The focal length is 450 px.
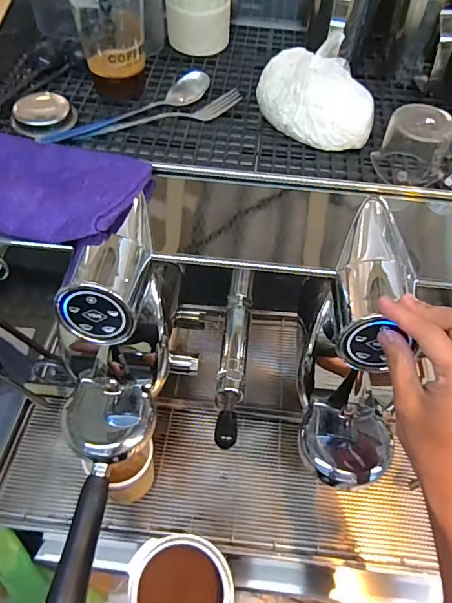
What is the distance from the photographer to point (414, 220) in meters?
0.87

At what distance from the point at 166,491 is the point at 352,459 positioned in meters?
0.24

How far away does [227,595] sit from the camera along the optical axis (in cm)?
29.8

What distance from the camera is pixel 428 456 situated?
31.5 cm

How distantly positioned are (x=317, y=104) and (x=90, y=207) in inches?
9.88

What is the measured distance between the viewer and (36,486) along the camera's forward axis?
1.939ft

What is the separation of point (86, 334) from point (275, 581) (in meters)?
0.76

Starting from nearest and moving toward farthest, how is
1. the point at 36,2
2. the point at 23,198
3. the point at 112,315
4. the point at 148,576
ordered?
the point at 148,576, the point at 112,315, the point at 23,198, the point at 36,2

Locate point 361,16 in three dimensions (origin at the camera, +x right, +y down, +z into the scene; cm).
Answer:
(15.7, -32.8, 53.1)

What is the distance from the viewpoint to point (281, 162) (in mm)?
470

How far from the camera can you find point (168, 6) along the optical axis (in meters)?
0.56

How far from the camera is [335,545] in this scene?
1.783ft

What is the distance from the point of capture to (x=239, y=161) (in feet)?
1.56

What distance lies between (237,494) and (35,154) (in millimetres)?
462

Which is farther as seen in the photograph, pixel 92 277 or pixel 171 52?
pixel 171 52

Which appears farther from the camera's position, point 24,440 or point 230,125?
point 24,440

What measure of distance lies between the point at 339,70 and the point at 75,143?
28.1 cm

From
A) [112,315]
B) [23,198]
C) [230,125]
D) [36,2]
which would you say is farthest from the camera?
[36,2]

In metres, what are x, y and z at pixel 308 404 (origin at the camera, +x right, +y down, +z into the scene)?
(0.086, 0.107, 0.459)

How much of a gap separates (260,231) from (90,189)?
2.068ft

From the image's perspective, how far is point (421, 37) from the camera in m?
0.52

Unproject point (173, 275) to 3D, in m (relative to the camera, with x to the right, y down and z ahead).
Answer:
(-0.057, -0.027, 0.494)

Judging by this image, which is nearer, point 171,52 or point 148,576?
point 148,576
